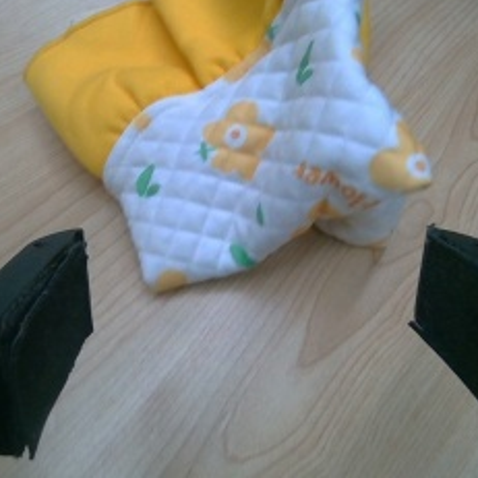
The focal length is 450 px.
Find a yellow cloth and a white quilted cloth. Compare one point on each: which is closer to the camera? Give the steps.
Yellow cloth: pixel (156, 48), depth ≈ 21.4 cm
White quilted cloth: pixel (263, 156), depth ≈ 16.4 cm
Depths: 16.4 < 21.4
Closer to the camera: white quilted cloth
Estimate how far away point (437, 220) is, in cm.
20.4
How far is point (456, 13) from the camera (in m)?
0.28
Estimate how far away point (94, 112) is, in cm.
19.0
